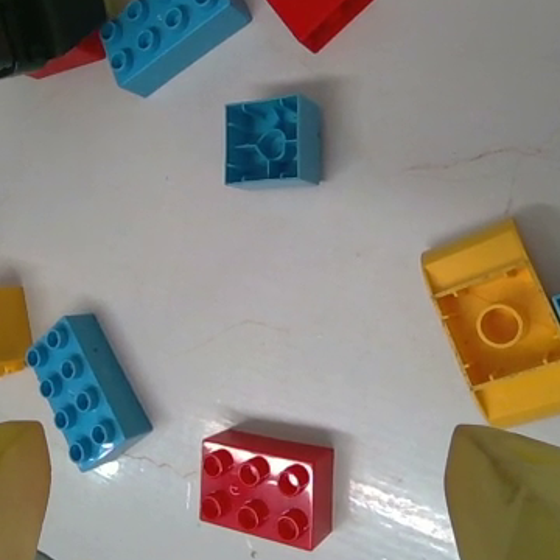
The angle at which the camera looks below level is 64 deg.
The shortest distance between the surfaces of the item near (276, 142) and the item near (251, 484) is 9.5 centimeters.
